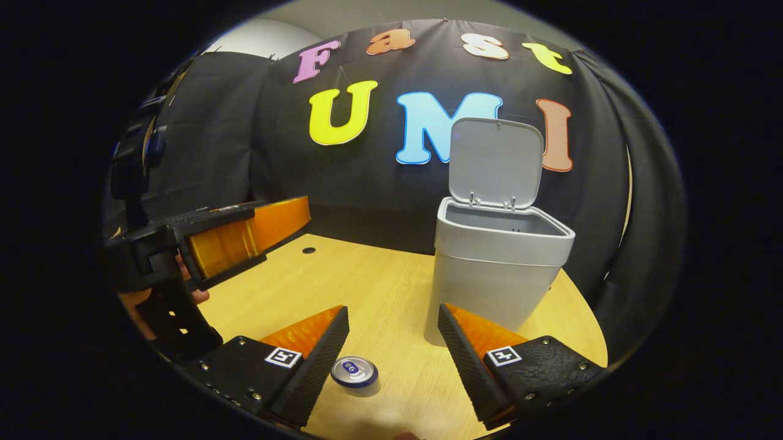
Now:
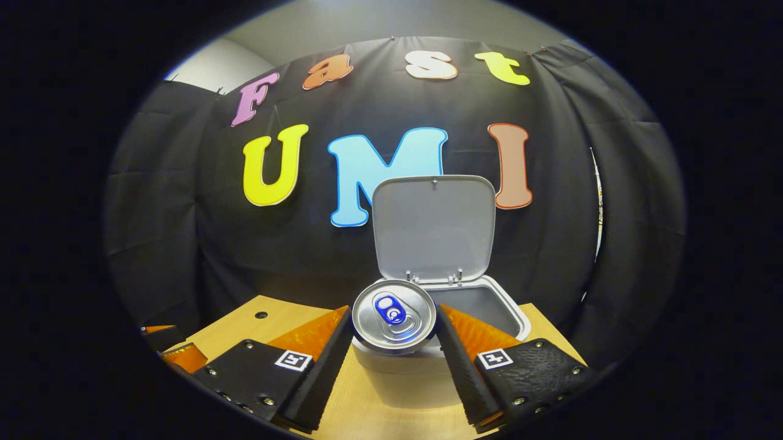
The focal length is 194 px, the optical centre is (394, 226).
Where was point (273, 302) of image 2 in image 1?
[320, 239]
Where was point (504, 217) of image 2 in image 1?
[547, 176]
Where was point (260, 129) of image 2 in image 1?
[327, 84]
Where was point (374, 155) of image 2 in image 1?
[439, 109]
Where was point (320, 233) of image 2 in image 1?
[382, 171]
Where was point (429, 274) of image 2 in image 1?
[488, 197]
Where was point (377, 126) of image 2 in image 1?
[441, 88]
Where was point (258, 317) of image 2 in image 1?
[305, 252]
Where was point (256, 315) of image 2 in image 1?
[303, 251]
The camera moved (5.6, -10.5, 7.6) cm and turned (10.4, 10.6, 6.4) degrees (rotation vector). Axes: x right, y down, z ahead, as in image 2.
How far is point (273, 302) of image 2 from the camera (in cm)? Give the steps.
Same point in image 1: (320, 239)
Lens distortion: too large to triangulate
Depth by eye ≈ 65.6 cm
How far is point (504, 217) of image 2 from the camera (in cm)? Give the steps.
Same point in image 1: (547, 176)
Lens distortion: too large to triangulate
Depth by eye ≈ 52.0 cm
